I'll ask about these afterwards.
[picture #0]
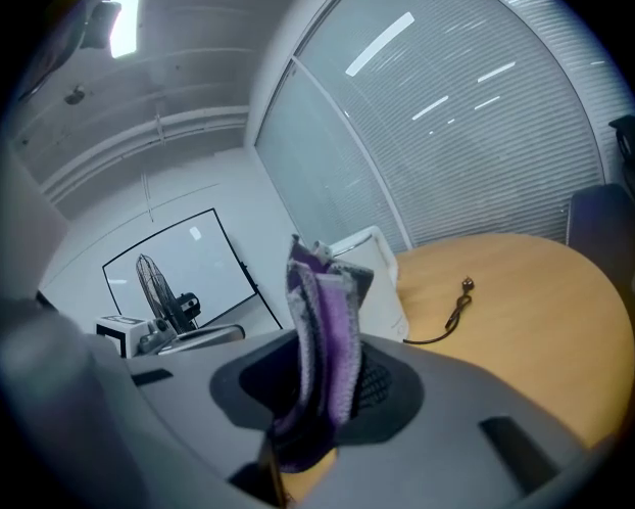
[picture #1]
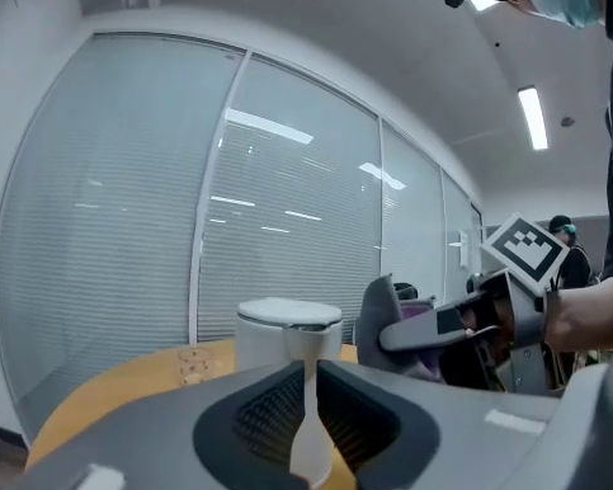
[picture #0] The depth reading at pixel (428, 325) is 305mm.
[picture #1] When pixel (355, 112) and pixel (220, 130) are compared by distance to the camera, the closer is pixel (220, 130).
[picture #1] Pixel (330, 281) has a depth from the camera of 1045mm.
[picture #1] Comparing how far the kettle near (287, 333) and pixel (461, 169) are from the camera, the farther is pixel (461, 169).
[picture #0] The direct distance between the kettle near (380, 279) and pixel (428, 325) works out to 191mm.
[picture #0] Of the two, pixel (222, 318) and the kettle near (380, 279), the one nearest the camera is the kettle near (380, 279).
